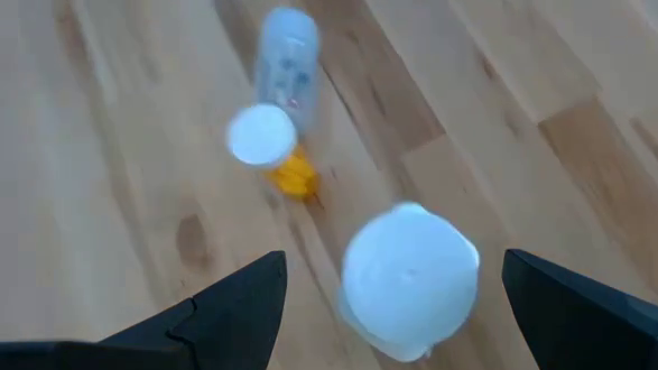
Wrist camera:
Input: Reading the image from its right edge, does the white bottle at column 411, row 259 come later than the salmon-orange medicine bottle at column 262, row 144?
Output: no
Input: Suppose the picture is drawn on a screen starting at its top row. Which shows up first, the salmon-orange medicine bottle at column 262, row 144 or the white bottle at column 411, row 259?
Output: the salmon-orange medicine bottle
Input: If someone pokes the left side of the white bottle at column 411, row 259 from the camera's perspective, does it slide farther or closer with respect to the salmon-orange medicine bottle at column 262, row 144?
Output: farther
